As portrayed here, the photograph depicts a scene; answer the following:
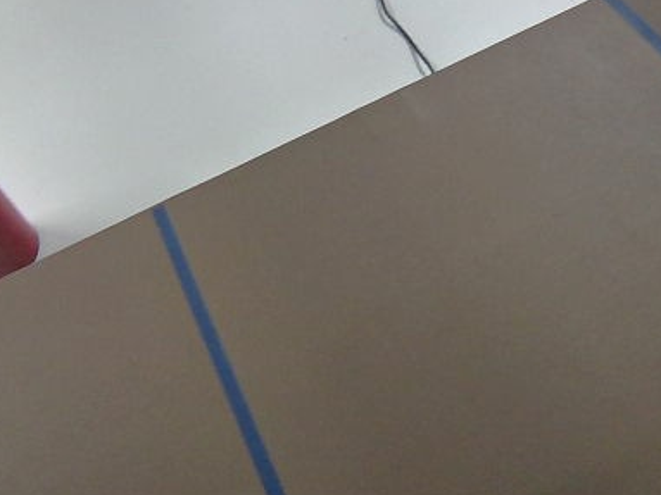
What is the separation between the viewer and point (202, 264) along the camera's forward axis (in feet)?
1.889

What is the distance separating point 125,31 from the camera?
875mm

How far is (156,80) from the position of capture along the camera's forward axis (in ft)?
2.717

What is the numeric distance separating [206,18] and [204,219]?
357 mm

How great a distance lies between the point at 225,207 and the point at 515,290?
0.722ft

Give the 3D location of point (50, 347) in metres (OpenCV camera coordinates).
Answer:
(-0.192, 0.069, 0.559)

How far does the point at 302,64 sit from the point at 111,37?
225 millimetres

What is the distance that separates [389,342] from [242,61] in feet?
1.361

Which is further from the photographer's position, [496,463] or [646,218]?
[646,218]

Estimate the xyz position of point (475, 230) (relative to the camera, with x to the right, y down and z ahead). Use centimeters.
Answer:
(10.1, -1.2, 55.7)

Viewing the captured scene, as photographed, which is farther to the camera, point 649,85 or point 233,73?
point 233,73

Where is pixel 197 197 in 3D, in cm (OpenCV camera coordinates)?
(-10.0, -3.8, 60.7)

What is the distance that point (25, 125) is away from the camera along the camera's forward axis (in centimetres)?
82.4

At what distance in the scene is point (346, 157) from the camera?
23.86 inches

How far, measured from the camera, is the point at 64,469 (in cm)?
51.0

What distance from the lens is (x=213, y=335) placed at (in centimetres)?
54.4

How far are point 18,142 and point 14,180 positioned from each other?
0.048m

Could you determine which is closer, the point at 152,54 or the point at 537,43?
the point at 537,43

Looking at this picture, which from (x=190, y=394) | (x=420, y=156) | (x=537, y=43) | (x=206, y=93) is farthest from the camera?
(x=206, y=93)

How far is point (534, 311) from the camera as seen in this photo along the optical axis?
0.518 meters

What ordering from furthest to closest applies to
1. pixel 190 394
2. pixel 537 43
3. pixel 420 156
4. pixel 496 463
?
pixel 537 43, pixel 420 156, pixel 190 394, pixel 496 463

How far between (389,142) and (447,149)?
4.5 cm

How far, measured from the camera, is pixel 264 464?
0.493 metres
